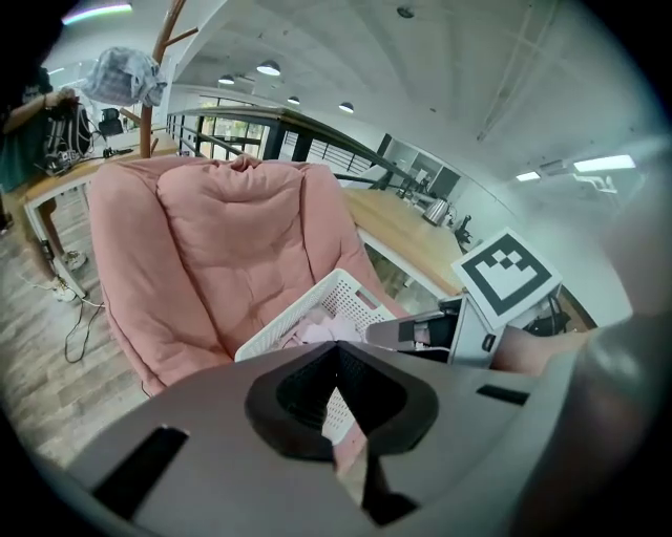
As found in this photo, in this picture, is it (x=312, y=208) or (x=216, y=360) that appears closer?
(x=216, y=360)

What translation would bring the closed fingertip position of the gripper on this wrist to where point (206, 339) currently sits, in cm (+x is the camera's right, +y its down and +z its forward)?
(-26.9, 9.1, 13.9)

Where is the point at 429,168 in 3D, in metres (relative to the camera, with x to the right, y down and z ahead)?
(3.266, -3.475, 4.552)

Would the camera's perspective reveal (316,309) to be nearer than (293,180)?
No

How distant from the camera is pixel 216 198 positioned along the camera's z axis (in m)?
0.250

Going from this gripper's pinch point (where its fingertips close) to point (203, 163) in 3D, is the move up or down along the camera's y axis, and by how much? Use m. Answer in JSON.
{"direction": "up", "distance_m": 0.263}

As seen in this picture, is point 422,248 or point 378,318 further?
point 422,248

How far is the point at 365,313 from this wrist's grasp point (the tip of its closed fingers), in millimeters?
374

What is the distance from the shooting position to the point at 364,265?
525mm

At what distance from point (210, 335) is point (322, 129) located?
81.5 cm

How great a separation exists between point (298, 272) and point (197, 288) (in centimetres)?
27.7

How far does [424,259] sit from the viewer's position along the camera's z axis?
1.713ft

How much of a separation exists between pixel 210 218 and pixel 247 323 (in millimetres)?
264

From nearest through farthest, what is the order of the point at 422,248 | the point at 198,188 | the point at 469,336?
the point at 469,336
the point at 198,188
the point at 422,248

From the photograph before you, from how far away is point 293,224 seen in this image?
442mm

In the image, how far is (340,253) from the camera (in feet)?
1.720

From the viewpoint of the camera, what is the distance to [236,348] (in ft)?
1.080

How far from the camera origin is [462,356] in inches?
3.26

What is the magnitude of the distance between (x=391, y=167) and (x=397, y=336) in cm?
177.0

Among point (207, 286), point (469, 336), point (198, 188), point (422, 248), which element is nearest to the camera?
point (469, 336)

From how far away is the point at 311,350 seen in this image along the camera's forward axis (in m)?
0.090

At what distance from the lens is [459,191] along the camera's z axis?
4496 mm

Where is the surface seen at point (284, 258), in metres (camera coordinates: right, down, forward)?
(-0.152, -0.025, 0.444)

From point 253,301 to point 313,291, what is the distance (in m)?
0.169

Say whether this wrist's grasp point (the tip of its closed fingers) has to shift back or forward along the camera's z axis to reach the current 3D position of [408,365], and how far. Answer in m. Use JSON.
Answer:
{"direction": "back", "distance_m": 0.040}

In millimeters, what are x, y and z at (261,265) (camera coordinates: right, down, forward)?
(-198, -4, 399)

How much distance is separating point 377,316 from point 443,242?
0.730m
